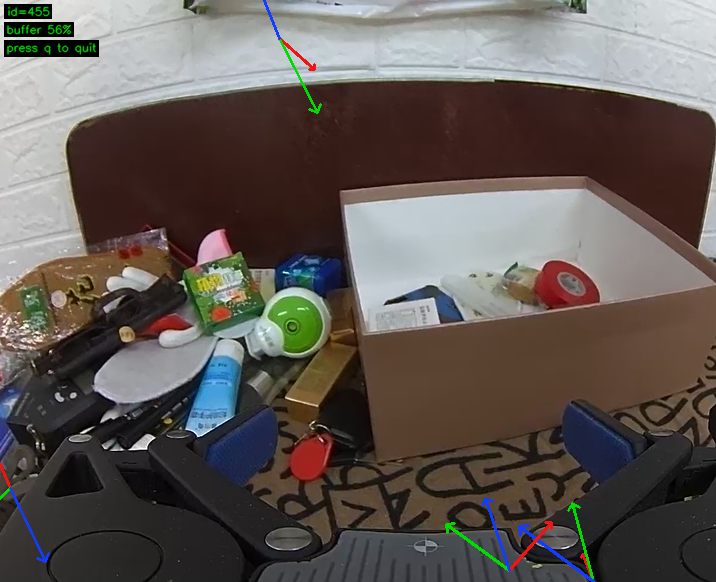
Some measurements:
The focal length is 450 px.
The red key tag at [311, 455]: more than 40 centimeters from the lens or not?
No

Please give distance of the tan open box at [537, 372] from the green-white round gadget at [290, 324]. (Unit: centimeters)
About 21.2 centimeters apart.

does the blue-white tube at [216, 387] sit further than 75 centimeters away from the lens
No

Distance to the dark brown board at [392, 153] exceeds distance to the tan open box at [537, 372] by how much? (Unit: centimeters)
The gap is 19.6 centimeters.

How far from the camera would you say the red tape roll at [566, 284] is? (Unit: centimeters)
It's roughly 44.7 centimeters from the lens.

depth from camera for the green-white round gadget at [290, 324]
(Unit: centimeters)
Roughly 39.6 centimeters from the viewpoint.

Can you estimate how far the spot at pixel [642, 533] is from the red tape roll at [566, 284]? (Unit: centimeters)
Around 43.9 centimeters, point to point.

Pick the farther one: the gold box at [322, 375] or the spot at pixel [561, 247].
The spot at pixel [561, 247], I'd say.

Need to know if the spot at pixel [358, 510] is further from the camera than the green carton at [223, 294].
No

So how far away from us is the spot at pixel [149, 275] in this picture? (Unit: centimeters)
The spot at pixel [149, 275] sits about 44.2 centimeters away.

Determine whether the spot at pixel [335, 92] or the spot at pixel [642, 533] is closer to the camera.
The nearer one is the spot at pixel [642, 533].

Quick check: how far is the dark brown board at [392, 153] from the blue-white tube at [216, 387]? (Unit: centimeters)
Somewhere around 30.5 centimeters.

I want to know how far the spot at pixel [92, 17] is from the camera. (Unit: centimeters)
39.0 centimeters.

